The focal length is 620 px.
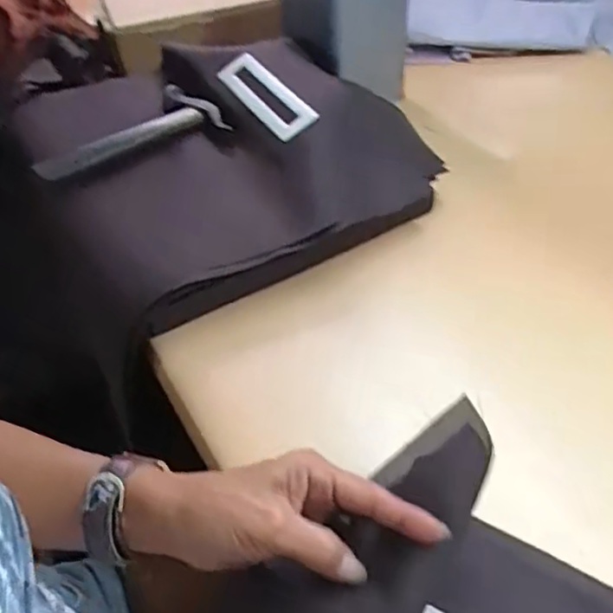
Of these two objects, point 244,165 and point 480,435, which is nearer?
point 480,435

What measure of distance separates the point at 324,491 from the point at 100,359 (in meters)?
0.44

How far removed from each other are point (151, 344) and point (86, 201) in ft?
0.67

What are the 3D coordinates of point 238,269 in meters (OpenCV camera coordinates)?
(-0.054, -0.029, 0.492)

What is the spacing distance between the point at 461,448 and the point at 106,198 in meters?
0.44

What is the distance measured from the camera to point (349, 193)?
0.63 m

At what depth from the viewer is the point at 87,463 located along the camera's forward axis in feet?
1.12

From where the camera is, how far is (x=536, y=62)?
841mm

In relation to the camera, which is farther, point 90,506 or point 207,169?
point 207,169

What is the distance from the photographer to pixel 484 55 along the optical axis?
851mm

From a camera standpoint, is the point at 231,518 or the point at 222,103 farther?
the point at 222,103

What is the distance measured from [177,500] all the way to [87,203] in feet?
1.31

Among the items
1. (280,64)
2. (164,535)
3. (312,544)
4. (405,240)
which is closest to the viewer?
(312,544)

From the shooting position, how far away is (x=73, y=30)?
84.5 cm

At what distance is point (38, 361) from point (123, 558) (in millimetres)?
475

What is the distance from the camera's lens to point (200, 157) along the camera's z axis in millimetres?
634

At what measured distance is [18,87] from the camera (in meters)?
0.74

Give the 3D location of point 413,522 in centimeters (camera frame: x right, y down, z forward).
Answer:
(5.3, 10.6, 30.7)

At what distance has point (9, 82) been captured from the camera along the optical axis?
0.74 m

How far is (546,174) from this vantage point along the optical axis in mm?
681

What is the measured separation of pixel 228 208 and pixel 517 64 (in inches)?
19.30

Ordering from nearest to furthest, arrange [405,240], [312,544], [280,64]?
[312,544] < [405,240] < [280,64]

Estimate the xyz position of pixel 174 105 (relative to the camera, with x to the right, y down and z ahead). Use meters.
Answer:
(-0.145, -0.221, 0.685)
